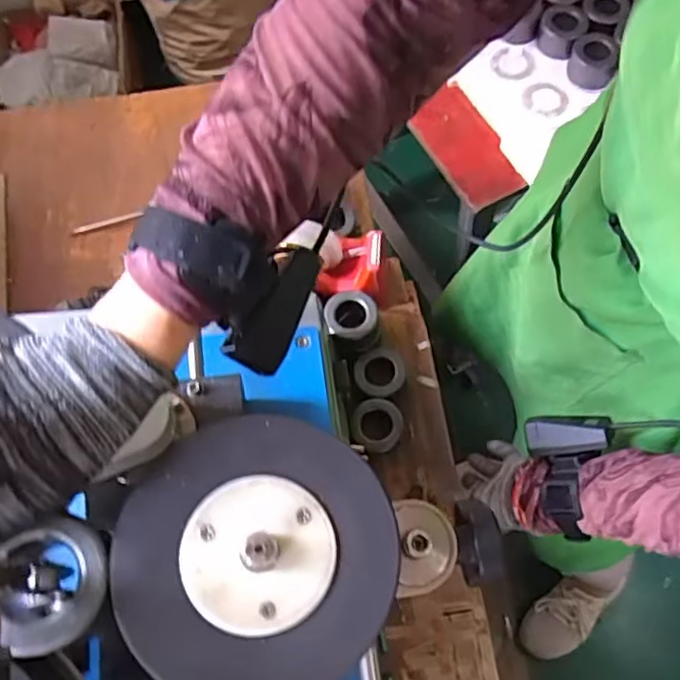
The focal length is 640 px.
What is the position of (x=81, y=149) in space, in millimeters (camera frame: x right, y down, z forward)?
(-338, -248, 884)

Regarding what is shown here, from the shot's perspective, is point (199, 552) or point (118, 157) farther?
point (118, 157)

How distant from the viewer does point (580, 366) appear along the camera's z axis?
1.795 ft

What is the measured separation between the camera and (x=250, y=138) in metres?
0.304

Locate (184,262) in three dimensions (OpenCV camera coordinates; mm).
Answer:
(-69, -34, 297)

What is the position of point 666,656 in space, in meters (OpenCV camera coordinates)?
(0.644, 0.624, 1.201)

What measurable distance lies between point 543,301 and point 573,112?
1.290 ft

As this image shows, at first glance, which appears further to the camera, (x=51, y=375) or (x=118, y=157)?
(x=118, y=157)

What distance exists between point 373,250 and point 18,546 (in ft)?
1.625

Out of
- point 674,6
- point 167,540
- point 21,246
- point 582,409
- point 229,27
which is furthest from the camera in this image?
point 229,27

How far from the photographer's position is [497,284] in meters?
0.751

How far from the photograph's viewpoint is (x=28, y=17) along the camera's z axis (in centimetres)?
158.9

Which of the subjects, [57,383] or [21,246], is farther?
[21,246]

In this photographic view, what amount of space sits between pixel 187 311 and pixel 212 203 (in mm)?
51

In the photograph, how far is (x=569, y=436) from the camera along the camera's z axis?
522 millimetres

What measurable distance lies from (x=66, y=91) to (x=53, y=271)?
882 mm

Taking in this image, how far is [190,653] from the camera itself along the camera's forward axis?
282 millimetres

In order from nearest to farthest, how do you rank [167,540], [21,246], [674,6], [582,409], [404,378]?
[674,6], [167,540], [582,409], [404,378], [21,246]

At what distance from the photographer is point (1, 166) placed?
0.875 meters

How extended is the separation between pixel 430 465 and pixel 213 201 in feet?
1.615

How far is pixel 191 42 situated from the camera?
5.001 feet

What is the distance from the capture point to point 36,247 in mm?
855

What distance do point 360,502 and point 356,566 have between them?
3.0 centimetres
